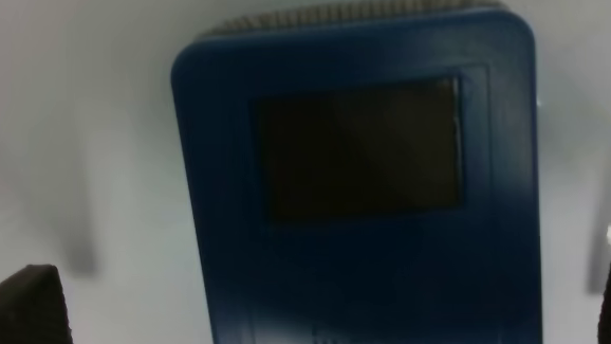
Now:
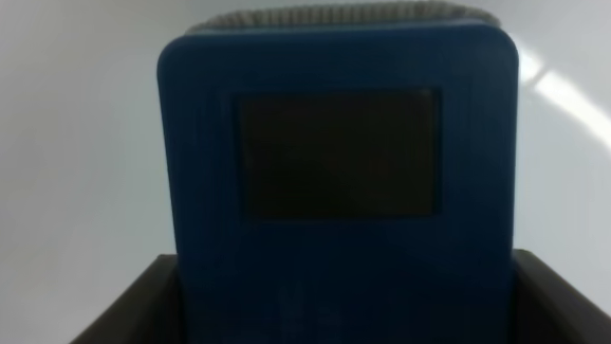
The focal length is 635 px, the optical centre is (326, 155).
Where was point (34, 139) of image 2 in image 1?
out of view
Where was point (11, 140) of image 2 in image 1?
out of view
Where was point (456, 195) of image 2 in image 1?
moved
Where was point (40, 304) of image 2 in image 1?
out of view
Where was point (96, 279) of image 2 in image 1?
out of view
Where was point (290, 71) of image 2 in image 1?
moved
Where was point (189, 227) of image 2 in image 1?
on the gripper
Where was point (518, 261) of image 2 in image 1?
on the gripper
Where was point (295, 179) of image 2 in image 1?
moved
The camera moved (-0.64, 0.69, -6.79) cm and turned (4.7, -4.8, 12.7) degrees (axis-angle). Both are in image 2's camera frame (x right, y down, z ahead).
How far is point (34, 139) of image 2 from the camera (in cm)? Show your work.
Match in image 1: out of view, so can't triangulate
Depth: about 18.6 cm
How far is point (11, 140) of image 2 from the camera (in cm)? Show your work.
Match in image 1: out of view, so can't triangulate
Depth: about 18.6 cm
